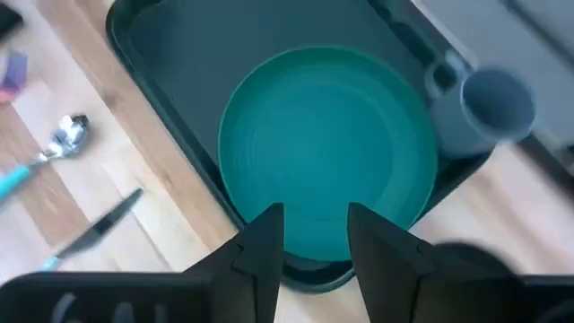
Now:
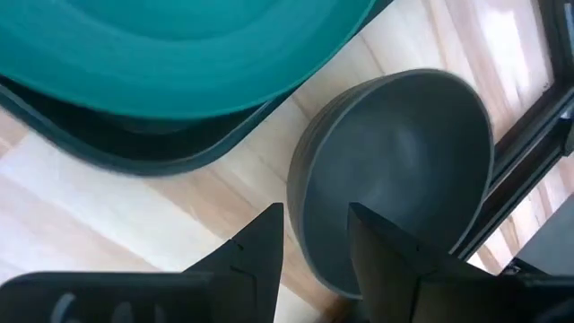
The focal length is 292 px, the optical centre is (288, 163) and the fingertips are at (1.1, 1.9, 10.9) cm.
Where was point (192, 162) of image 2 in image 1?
[322, 288]
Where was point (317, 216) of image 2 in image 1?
out of view
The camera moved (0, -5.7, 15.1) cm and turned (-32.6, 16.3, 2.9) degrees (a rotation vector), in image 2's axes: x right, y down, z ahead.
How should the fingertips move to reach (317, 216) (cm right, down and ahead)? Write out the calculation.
Same point in image 1: out of view, so can't triangulate
Depth ≈ 21.7 cm
Right of the camera = (x - centre x) * depth / focal length = (317 - 288) * 21.7 / 292 = 2.2 cm
Down from the camera = (y - centre y) * depth / focal length = (216 - 163) * 21.7 / 292 = 3.9 cm
From the fingertips = (right, down, depth) - fingertips = (2.2, 3.9, 21.7) - (1.1, 1.9, 10.9) = (1.1, 2.0, 10.8) cm
Between the fingers? no
